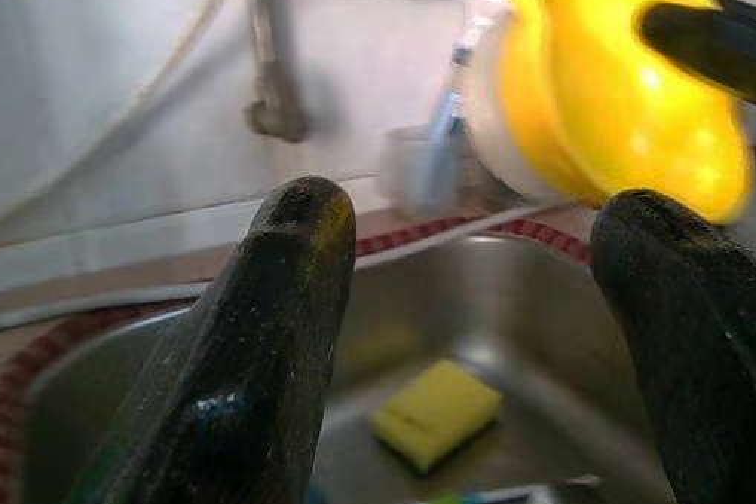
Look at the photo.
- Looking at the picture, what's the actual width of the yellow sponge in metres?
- About 0.097 m
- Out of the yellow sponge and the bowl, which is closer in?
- The bowl
